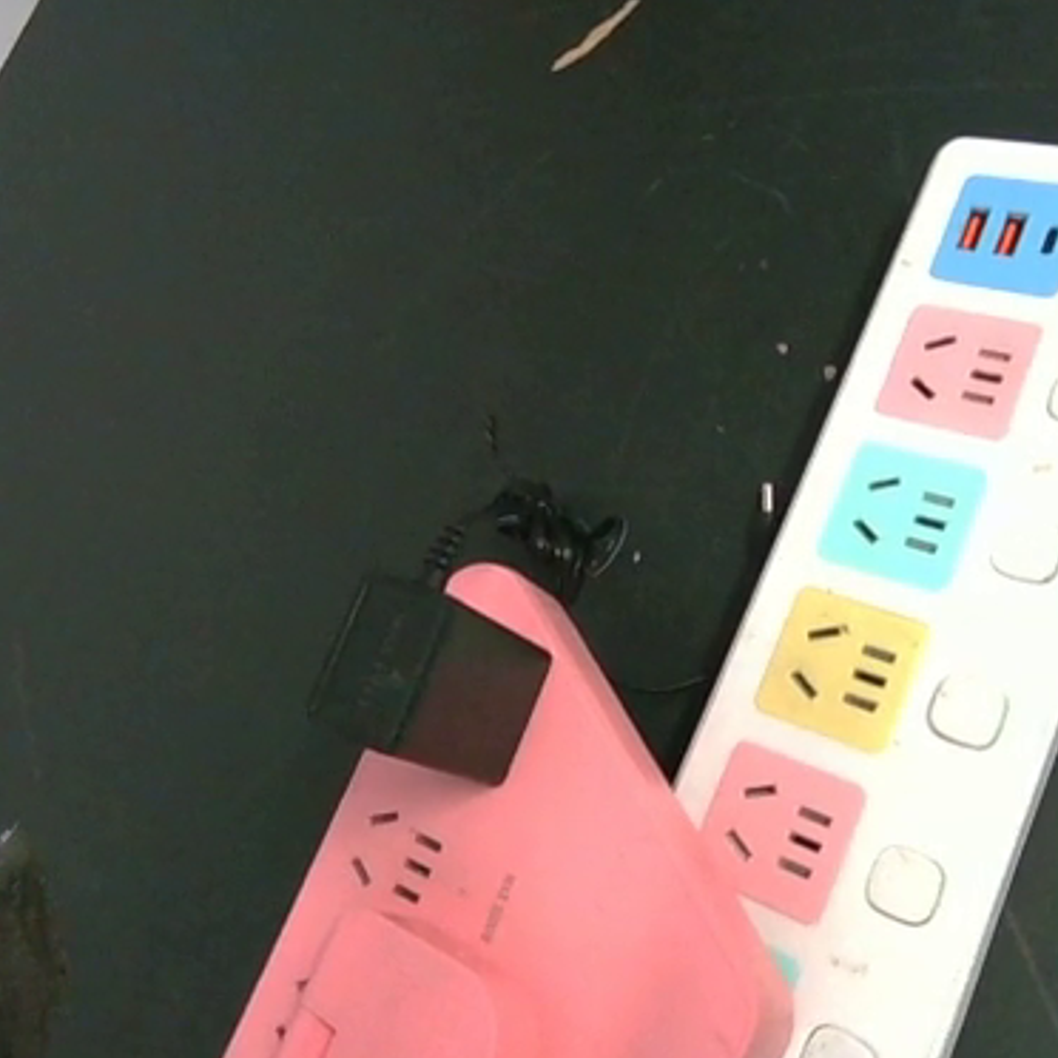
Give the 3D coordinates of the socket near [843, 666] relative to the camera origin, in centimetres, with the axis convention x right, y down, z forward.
(6.9, 3.2, 27.0)
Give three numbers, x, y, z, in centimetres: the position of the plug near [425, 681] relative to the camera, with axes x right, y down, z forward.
(-2.7, 3.0, 22.4)
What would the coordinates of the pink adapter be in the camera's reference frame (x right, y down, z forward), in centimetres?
(-0.8, 9.1, 24.4)
